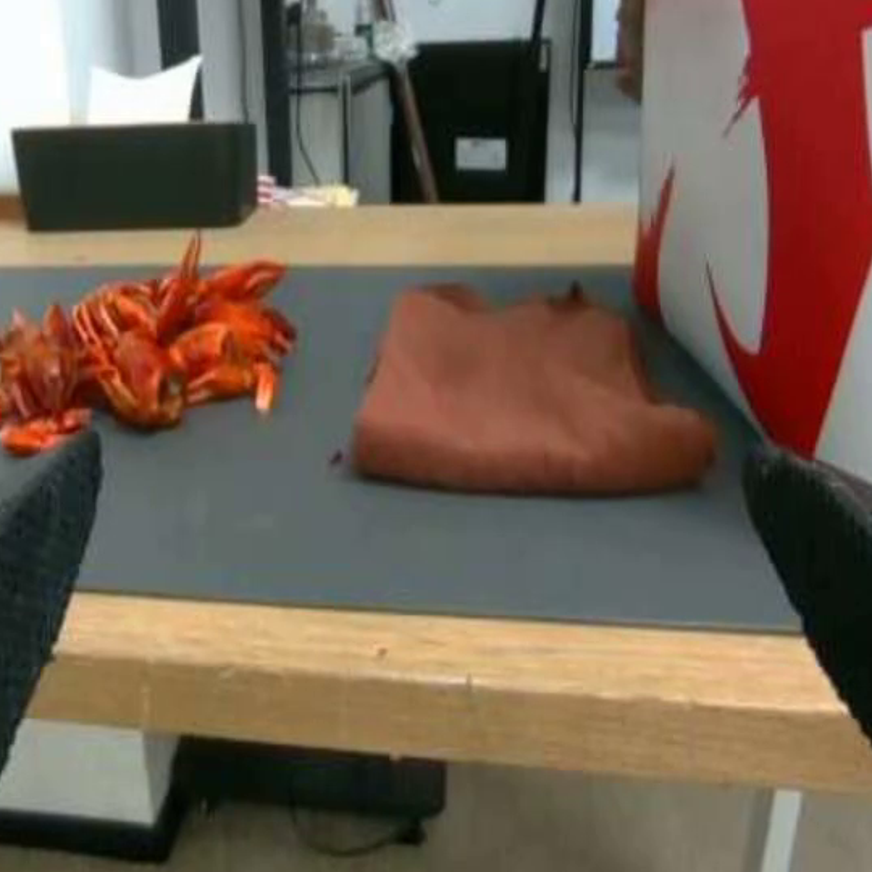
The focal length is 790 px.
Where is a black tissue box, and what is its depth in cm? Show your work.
Position in the image: (165, 173)
Edge pixels: (19, 179), (256, 173)
Apparent size = √((256 - 19)² + (179 - 173)²) = 237 px
Actual size ≈ 25.0 cm
Distance = focal length · actual size / apparent size = 790 · 25.0 / 237 = 83.3 cm
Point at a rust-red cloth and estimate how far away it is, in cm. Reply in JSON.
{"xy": [525, 399], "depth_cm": 36.8}
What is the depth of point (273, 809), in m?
1.292
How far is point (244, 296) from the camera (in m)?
0.494
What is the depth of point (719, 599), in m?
0.264
